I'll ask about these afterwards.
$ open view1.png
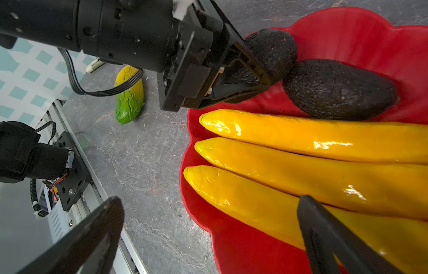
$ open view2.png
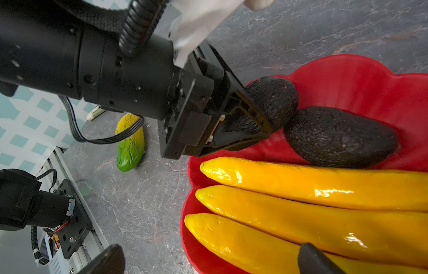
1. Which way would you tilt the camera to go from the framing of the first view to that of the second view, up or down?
up
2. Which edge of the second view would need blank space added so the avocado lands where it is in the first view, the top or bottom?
bottom
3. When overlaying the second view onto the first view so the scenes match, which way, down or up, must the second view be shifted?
up
